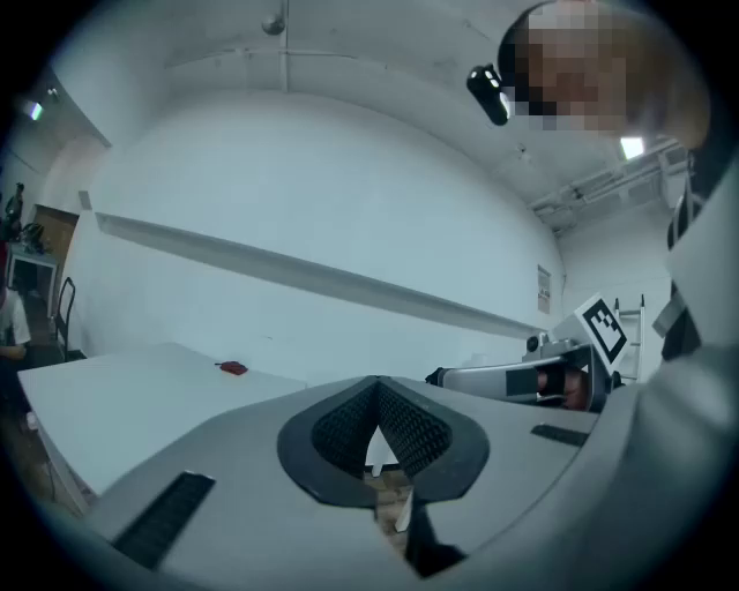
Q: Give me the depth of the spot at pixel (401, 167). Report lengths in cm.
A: 107.6 centimeters
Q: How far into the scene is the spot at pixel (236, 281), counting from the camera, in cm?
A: 88.8 centimeters
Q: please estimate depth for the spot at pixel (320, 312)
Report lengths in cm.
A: 100.1 centimeters
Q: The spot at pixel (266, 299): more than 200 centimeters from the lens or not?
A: No
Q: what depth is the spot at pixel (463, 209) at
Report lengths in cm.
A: 120.6 centimeters
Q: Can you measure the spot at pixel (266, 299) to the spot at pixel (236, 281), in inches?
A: 8.9 inches
